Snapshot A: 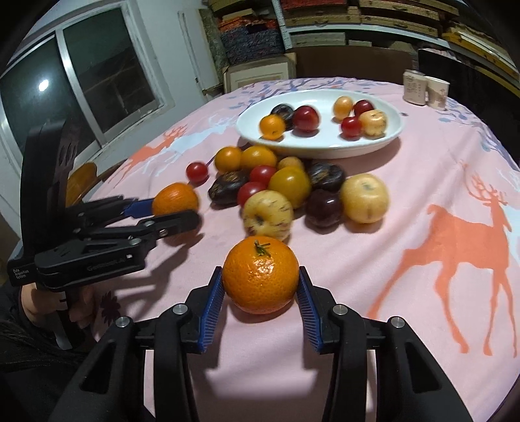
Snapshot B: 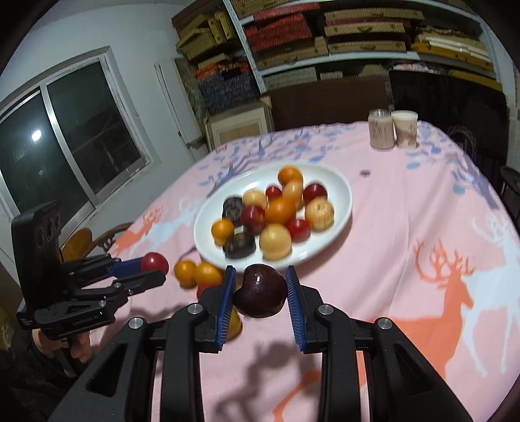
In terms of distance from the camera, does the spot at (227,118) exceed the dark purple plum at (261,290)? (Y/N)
Y
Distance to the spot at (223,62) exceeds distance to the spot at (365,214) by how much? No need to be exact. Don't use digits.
one hundred ten centimetres
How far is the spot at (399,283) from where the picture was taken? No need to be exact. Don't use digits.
seventeen centimetres
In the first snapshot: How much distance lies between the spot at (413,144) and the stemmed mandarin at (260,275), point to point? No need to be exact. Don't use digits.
twenty-eight centimetres
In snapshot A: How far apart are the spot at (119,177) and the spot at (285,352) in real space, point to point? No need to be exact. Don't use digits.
forty-three centimetres
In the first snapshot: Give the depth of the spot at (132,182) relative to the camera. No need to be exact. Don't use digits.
thirty-one centimetres
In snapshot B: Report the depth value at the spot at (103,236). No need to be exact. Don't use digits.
seventy-five centimetres
